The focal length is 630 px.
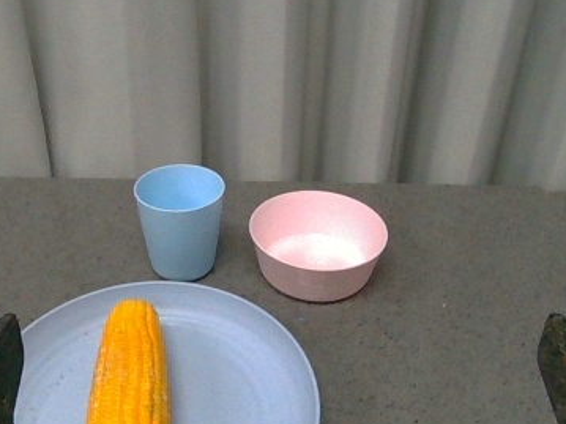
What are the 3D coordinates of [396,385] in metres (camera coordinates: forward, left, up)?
(0.466, -0.080, -0.124)

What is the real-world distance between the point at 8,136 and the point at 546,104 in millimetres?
586

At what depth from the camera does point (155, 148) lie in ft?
2.22

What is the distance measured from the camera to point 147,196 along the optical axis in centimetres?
54.1

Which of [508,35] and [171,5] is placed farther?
[508,35]

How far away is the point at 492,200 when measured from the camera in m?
0.70

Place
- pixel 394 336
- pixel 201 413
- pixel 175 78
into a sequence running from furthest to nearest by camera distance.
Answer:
1. pixel 175 78
2. pixel 394 336
3. pixel 201 413

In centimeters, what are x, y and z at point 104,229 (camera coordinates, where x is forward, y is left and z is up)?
(60.8, 17.6, -1.7)

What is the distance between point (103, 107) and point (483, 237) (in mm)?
410

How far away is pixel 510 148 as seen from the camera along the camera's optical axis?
0.74 m

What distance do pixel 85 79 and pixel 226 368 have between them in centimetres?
35.0

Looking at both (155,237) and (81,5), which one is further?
(81,5)

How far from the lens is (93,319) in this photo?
0.48m

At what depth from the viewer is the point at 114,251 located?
580 millimetres

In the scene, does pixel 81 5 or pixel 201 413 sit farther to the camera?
pixel 81 5

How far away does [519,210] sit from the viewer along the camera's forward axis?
0.69 m

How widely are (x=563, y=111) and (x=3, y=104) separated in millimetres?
593

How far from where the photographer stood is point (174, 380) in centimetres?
44.9

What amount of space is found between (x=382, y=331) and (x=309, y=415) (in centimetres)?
12.5

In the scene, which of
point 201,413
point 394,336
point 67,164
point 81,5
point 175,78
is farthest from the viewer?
point 67,164

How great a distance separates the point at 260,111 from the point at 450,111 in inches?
8.03

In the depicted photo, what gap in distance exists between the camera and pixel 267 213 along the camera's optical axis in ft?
1.91

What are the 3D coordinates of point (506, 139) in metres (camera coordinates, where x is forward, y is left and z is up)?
(0.736, -0.251, 0.083)
